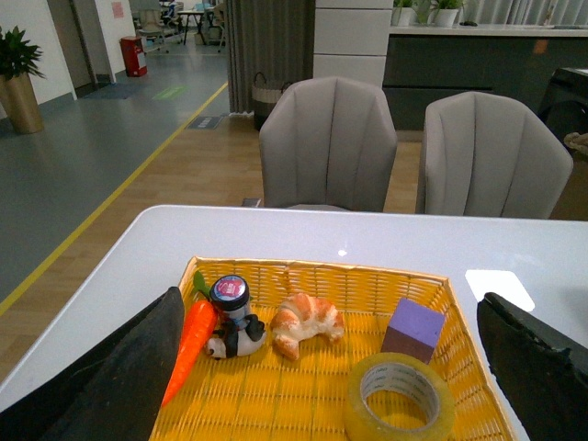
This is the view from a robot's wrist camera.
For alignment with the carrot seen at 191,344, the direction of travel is left.
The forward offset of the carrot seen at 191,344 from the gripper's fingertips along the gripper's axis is 23 centimeters.
